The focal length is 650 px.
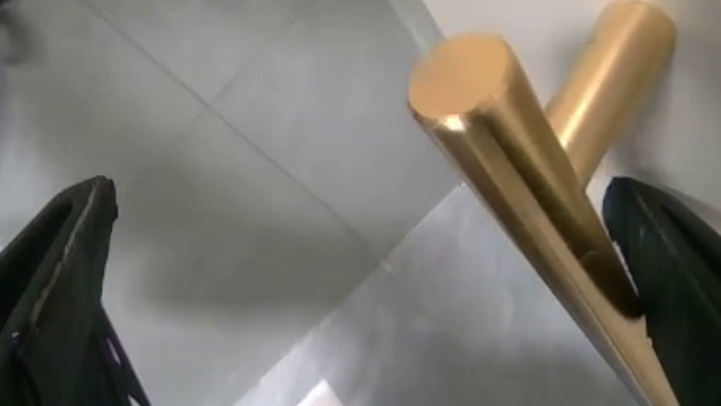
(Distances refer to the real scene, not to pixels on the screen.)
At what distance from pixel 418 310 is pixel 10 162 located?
517 millimetres

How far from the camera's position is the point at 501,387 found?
2.472ft

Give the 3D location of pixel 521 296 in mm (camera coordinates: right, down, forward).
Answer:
(190, 112, 785)

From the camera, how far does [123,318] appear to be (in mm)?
738

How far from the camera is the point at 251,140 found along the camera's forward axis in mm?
670

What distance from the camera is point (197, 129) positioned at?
625 mm

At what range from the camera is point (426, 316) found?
0.840 meters

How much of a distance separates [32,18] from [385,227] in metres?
0.496

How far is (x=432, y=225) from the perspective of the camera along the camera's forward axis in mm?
885

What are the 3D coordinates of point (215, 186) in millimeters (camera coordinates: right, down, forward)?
(-155, -18, 682)

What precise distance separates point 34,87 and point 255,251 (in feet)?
1.069

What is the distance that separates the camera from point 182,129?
61.7cm

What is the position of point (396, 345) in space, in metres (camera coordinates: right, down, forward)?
(0.046, 0.186, 0.846)

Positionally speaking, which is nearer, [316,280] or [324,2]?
[324,2]

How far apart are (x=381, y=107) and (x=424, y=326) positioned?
0.957 feet

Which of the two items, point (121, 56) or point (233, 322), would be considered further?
point (233, 322)

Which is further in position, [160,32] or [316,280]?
[316,280]

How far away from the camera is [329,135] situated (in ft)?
2.355

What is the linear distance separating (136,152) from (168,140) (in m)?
0.032

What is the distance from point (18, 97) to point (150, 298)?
29.7cm

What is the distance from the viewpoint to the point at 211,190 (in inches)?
26.91
